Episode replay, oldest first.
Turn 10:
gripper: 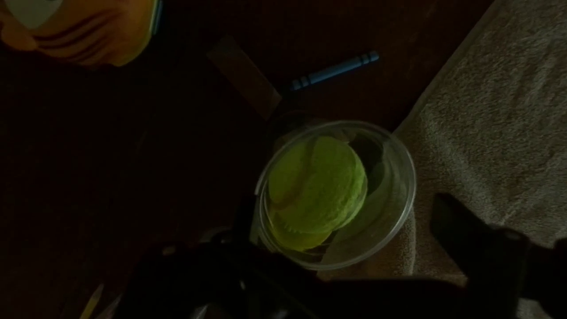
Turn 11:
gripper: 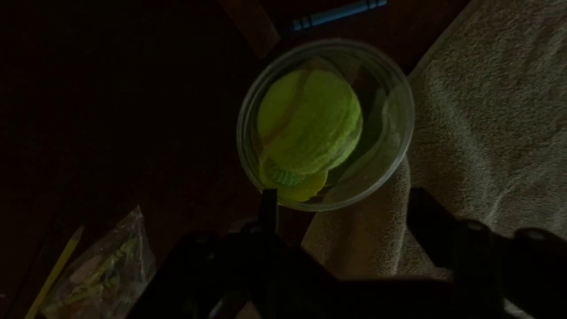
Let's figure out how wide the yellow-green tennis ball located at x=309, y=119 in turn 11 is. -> 5.7 centimeters
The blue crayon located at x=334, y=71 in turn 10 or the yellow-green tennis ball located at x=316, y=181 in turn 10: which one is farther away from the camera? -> The blue crayon
